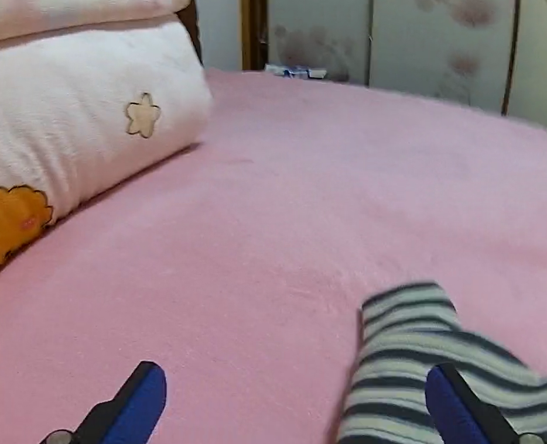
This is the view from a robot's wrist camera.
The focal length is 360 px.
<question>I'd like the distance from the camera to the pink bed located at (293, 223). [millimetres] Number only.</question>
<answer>411</answer>
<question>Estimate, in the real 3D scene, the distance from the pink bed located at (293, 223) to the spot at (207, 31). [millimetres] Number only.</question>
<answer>1526</answer>
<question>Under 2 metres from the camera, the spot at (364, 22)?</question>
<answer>yes</answer>
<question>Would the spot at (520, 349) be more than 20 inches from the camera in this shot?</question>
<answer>no</answer>
